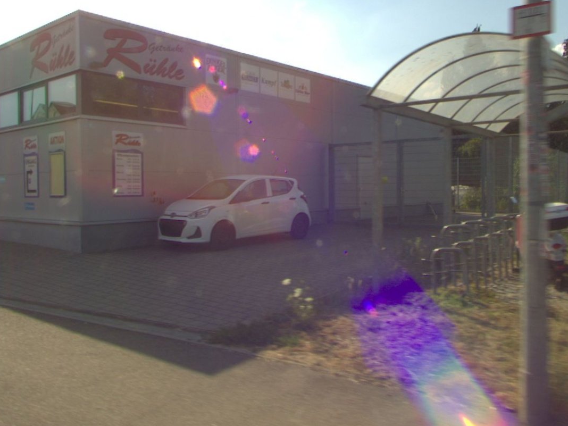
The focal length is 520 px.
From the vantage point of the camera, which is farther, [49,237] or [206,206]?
[49,237]

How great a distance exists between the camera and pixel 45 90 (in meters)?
11.8

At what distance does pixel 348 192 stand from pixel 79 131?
9455mm

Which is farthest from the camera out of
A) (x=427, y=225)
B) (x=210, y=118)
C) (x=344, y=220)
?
(x=344, y=220)

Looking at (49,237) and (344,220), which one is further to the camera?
(344,220)

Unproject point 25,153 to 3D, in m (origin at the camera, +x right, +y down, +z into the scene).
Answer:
(-6.01, -1.33, 12.36)

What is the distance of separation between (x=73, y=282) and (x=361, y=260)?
4.77 meters

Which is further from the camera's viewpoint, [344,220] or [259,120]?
[344,220]

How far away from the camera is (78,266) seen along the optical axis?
30.6ft

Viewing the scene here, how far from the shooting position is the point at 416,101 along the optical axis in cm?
737

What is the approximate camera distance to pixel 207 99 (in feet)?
42.4

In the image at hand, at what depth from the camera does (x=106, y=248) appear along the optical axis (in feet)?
36.0

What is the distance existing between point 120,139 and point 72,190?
1.42 meters

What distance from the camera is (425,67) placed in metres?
6.58

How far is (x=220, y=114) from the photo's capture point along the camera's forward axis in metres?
13.3

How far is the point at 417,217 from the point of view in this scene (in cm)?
1994

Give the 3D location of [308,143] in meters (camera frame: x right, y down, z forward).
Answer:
(0.78, -2.06, 15.96)

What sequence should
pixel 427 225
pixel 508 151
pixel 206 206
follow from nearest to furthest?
pixel 206 206 → pixel 508 151 → pixel 427 225

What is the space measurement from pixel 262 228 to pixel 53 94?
18.2ft

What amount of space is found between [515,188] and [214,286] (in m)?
10.6

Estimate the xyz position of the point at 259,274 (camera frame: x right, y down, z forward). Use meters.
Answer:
(-0.37, 0.92, 8.17)

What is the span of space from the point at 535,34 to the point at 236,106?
11083 mm

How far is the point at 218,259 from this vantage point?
31.5 feet
